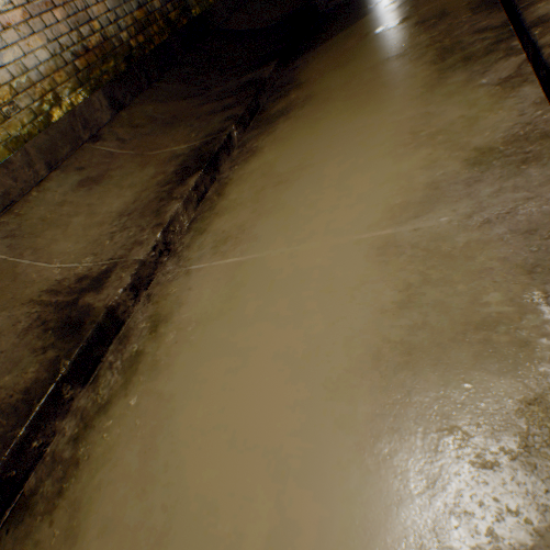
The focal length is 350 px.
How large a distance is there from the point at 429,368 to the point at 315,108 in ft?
6.67

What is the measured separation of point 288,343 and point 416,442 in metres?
0.44

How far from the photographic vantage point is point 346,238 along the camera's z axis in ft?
4.23

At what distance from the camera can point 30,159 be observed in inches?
102

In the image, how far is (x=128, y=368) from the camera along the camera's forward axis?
133cm

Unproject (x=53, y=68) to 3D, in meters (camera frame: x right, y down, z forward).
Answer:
(-1.89, -1.75, 2.95)

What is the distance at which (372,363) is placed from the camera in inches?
35.3

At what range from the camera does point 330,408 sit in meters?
0.86

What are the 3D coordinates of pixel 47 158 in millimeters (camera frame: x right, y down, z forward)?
(-1788, -910, 2699)

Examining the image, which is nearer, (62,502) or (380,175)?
(62,502)

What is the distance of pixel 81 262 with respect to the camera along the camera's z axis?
1907 millimetres

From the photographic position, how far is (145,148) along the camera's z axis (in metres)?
2.85

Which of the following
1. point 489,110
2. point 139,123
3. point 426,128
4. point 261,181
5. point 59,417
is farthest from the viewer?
point 139,123

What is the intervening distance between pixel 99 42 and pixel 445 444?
426 centimetres

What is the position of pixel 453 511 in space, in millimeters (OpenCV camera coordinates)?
(317, 421, 628)

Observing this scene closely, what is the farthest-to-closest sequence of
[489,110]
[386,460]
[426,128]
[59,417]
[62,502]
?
[426,128] > [489,110] > [59,417] > [62,502] > [386,460]

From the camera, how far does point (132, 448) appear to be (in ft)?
3.42

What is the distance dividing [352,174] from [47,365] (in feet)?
4.95

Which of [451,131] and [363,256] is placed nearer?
[363,256]

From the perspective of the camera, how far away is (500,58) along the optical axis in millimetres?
1706

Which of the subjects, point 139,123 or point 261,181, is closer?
point 261,181

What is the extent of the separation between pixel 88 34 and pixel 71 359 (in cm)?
340

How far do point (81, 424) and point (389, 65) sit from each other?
8.43 ft
